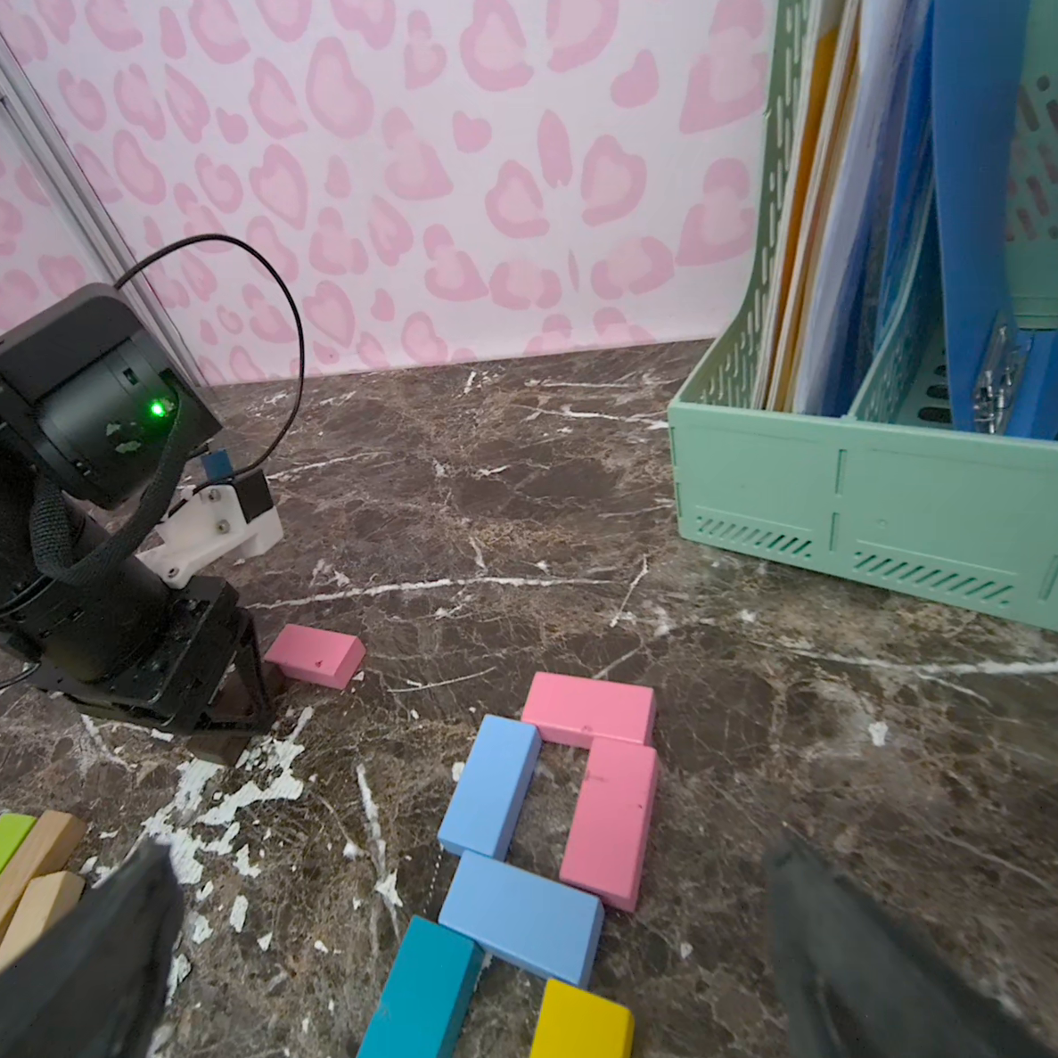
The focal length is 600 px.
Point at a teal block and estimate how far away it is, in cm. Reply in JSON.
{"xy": [413, 1027], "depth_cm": 22.2}
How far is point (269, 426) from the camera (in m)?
0.680
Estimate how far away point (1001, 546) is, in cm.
25.4
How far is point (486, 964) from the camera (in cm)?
24.1
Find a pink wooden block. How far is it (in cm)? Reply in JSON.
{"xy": [317, 655], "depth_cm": 37.3}
